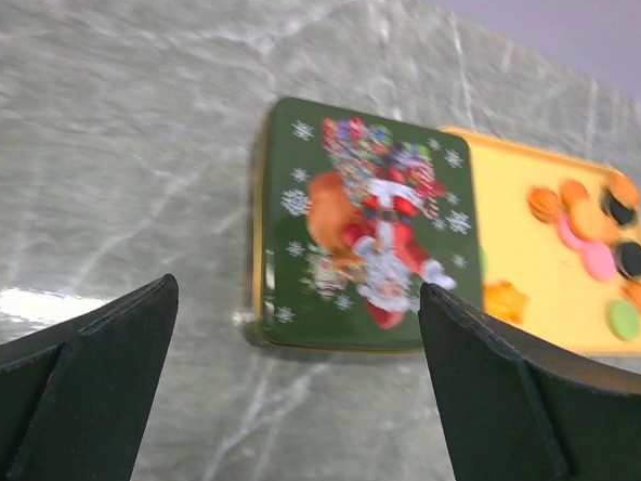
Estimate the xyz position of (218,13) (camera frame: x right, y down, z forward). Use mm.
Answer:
(-92, -203, 375)

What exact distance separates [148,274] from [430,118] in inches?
12.38

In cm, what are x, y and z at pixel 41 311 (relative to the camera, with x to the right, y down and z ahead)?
(-17.4, 4.4, 26.0)

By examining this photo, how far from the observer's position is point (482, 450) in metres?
0.094

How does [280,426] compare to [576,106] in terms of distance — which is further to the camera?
[576,106]

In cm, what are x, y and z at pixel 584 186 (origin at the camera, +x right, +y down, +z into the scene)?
(30.5, -6.2, 49.1)

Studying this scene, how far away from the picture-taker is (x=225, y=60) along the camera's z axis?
36.4 cm

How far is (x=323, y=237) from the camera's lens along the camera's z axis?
0.279m

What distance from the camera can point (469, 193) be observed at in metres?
0.335

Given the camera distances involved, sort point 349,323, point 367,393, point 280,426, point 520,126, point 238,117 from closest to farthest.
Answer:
point 349,323, point 280,426, point 367,393, point 238,117, point 520,126

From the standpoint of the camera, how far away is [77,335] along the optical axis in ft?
0.300

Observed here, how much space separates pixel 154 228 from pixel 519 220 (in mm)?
357

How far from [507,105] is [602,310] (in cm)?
25.1

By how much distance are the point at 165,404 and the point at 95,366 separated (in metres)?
0.200

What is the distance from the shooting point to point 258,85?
37.0 cm

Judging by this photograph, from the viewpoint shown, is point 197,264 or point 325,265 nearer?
point 325,265

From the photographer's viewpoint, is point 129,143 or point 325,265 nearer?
point 325,265

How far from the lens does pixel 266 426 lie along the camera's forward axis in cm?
29.3

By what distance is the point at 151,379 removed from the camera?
126 mm

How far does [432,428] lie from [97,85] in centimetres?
37.4

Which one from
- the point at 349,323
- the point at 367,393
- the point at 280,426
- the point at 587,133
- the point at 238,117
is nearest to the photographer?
the point at 349,323

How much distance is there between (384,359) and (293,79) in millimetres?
258

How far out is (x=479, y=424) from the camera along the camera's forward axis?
0.316 ft
